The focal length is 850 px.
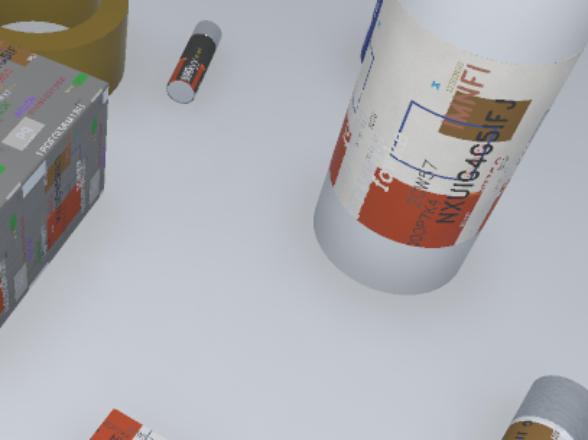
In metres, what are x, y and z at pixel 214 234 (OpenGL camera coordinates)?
(-0.043, -0.008, -0.457)

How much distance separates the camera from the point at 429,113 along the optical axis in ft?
1.204

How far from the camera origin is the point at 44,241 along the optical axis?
15.85 inches

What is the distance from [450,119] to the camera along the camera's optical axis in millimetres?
365

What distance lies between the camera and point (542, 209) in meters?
0.522

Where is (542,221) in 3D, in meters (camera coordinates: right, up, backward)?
(0.149, -0.001, -0.515)

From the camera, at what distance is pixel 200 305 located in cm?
42.4

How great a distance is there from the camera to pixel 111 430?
35.4cm

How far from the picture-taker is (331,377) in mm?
412

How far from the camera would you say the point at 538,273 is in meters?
0.486

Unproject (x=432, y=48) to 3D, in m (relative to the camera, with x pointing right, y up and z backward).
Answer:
(0.056, 0.070, -0.348)

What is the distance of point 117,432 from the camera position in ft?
1.162
